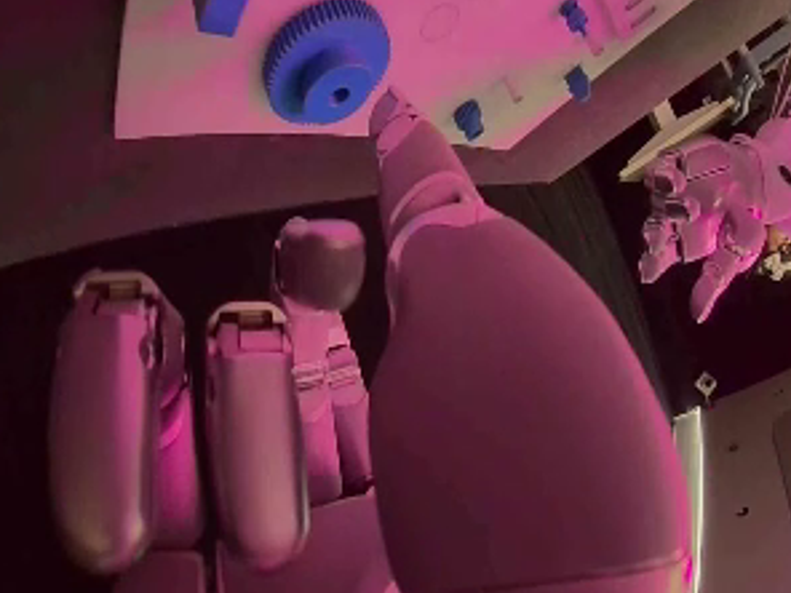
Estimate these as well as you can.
Check whether the width of the small blue gear near (327, 57) is under 7.1 cm. Return a boolean.
true
Camera-to-small blue gear near (327, 57) range? Report lengths in cm.
Approximately 13.4 cm.
